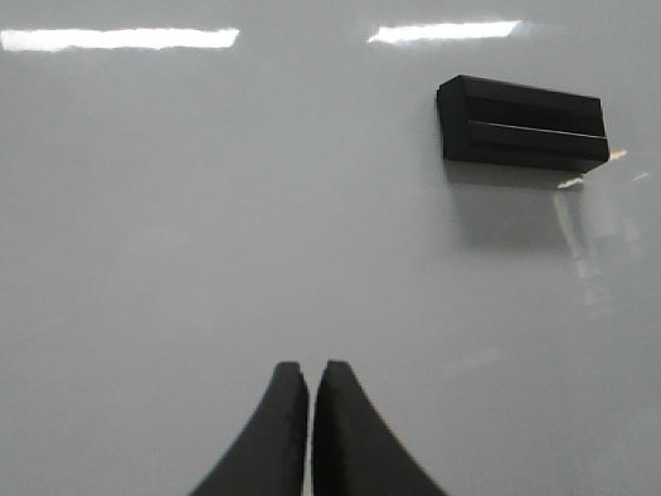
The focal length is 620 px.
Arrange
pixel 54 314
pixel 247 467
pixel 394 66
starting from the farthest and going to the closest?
1. pixel 394 66
2. pixel 54 314
3. pixel 247 467

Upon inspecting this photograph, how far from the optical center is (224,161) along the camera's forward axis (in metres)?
0.346

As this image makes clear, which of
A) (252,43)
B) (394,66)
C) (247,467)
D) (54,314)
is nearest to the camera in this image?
(247,467)

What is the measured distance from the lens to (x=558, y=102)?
16.67 inches

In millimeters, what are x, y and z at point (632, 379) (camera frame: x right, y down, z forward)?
(207, 90, 439)

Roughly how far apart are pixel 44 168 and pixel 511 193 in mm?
294

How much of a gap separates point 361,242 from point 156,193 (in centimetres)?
12.2

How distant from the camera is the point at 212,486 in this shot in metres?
0.074

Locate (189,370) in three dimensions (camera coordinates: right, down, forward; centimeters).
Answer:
(-7.1, 6.2, 31.2)

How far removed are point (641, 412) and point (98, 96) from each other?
400 mm

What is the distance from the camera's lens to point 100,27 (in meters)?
0.332

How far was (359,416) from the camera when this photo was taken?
94 mm

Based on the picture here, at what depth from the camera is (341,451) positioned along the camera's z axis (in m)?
0.083

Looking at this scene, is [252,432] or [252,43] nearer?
[252,432]

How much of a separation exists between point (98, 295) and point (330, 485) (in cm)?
24.3

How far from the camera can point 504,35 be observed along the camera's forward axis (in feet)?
1.510

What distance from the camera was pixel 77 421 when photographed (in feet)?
0.937

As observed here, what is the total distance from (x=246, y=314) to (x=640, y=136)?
36.0 centimetres

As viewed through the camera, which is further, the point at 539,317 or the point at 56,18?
the point at 539,317

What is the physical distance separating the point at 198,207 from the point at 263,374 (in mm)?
96

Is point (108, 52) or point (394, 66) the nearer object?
point (108, 52)

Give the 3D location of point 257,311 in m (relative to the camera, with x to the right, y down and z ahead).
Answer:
(-0.039, 0.034, 0.334)

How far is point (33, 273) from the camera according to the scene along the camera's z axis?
0.959 feet
